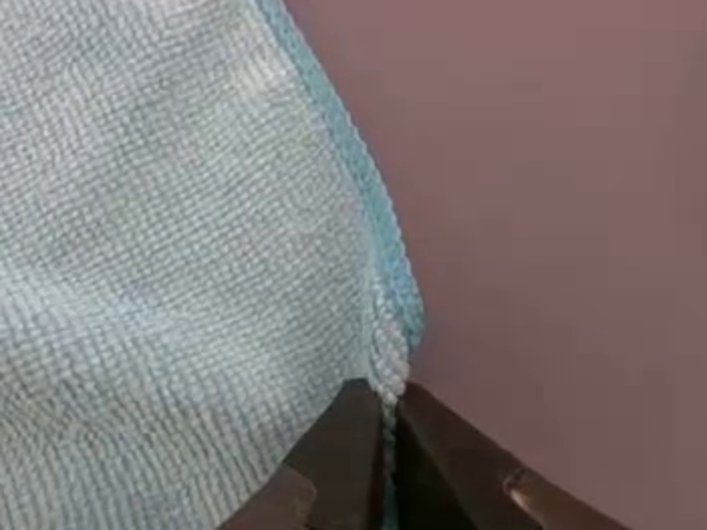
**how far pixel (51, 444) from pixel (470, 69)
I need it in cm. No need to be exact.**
12 cm

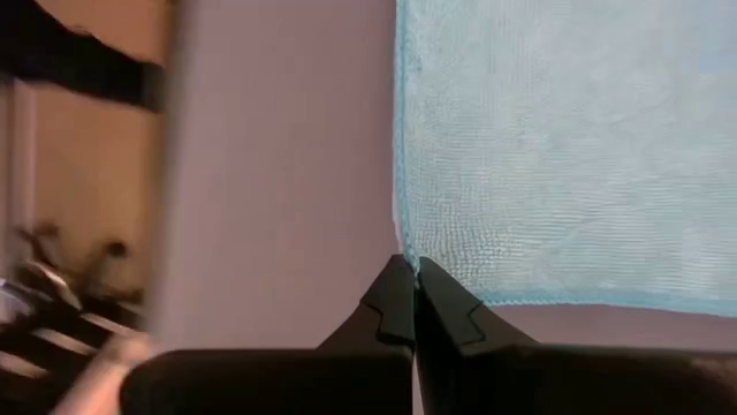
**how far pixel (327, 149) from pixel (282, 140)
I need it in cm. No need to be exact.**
3 cm

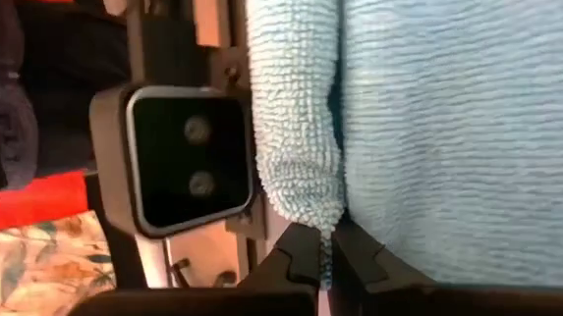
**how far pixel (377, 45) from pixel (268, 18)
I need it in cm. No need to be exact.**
3 cm

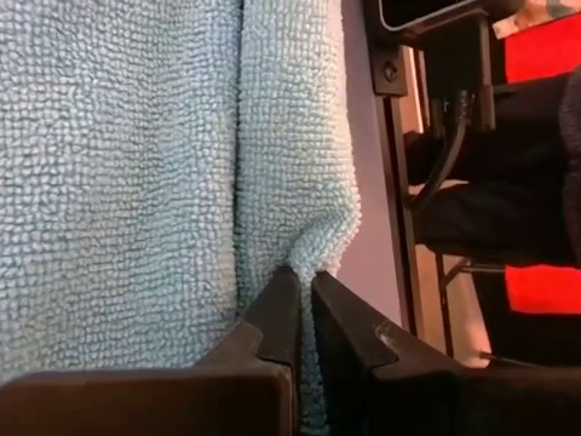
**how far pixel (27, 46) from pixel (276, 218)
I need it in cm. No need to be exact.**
7 cm

